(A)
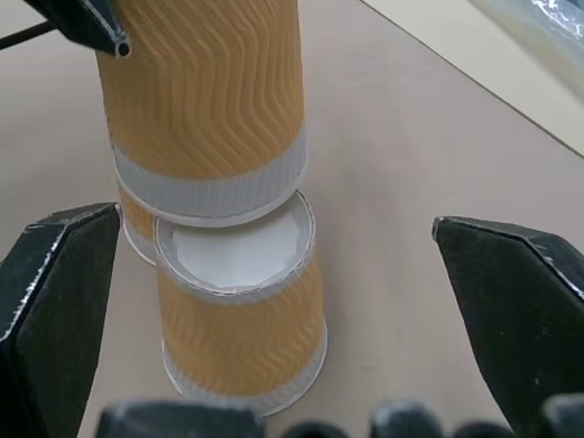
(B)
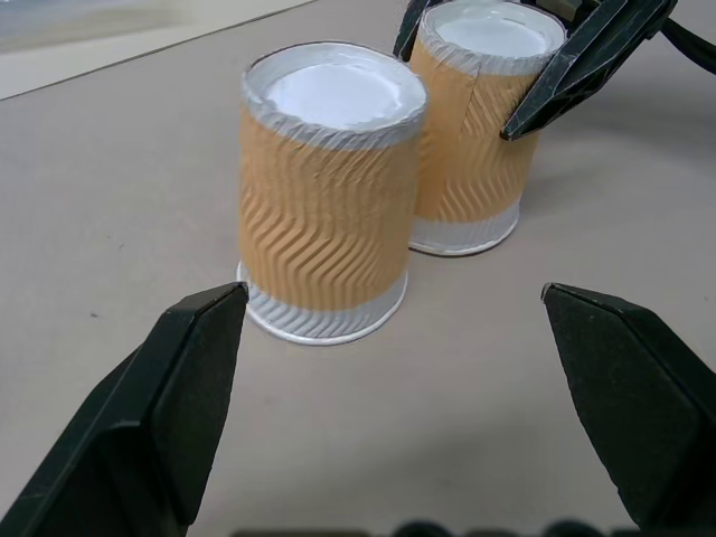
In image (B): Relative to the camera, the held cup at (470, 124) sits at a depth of 173 millimeters.
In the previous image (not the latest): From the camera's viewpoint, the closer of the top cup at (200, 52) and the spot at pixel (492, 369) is the spot at pixel (492, 369).
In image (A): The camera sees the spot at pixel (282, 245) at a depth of 160 millimeters.
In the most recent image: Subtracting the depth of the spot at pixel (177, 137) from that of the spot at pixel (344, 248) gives -114 millimeters.
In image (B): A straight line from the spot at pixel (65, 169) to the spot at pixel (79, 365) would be 127 millimeters long.
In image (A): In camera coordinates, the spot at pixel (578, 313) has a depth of 68 millimeters.
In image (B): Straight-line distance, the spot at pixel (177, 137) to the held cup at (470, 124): 183 millimeters.
